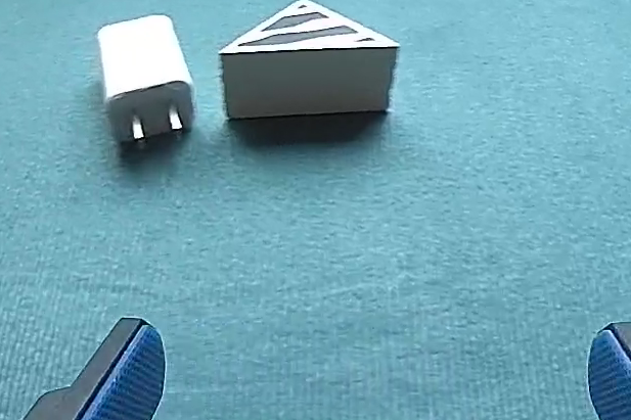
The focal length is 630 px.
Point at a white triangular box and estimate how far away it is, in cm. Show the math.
Pixel: (310, 73)
Edges: (220, 63), (398, 53)
Size in the image = sqrt((398 - 220)**2 + (63 - 53)**2) = 178 px
Physical size ~ 5.8 cm
Depth = focal length * physical size / size in the image = 630 * 5.8 / 178 = 20.5 cm
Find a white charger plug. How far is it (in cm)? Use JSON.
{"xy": [146, 81], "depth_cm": 19.5}
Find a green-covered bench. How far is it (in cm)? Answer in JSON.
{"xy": [371, 238], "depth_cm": 18.7}
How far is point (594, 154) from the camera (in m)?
0.22
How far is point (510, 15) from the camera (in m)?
0.28
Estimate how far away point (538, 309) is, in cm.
17.3
